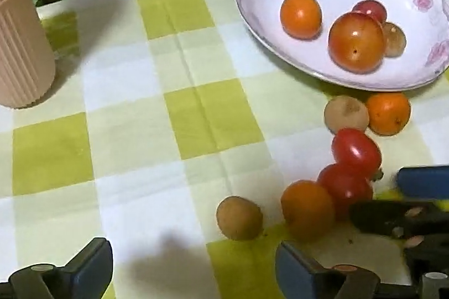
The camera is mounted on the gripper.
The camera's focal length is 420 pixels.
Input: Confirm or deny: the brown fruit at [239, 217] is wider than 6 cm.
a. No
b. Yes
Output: a.
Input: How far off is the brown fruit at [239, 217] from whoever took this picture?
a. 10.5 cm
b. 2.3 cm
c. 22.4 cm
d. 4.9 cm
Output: c.
